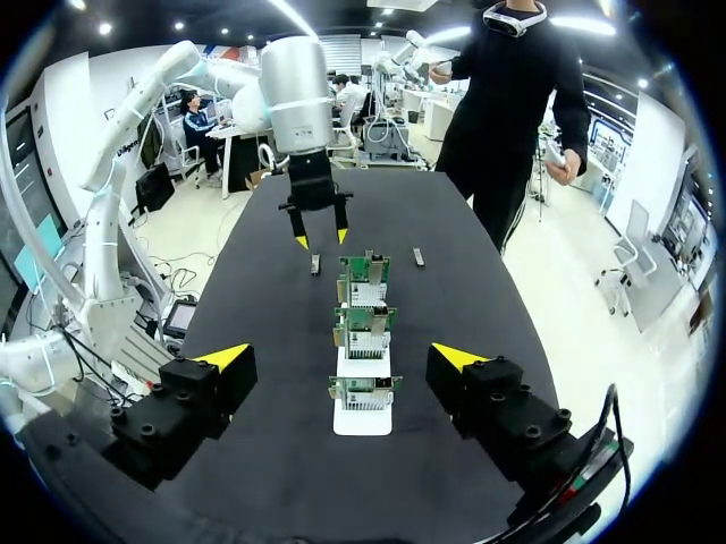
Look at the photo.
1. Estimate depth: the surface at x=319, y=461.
It's 23.9 cm away.
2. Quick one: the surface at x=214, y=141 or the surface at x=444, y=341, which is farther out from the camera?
The surface at x=214, y=141 is deeper.
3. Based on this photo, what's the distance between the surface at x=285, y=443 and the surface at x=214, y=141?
Around 278.7 cm, point to point.
